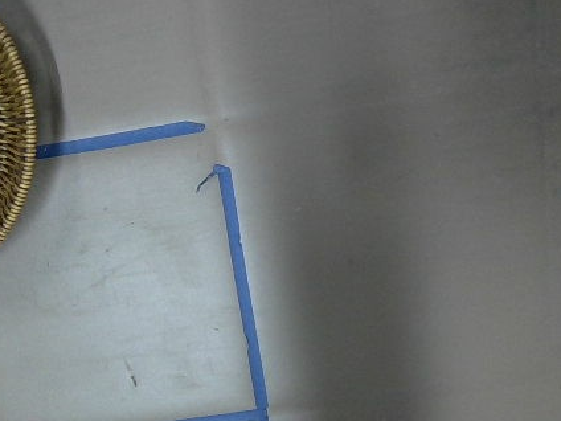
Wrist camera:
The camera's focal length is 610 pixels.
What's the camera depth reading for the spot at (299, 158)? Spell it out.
forty-six centimetres

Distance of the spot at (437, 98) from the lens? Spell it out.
forty-six centimetres

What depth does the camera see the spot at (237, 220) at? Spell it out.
forty-seven centimetres

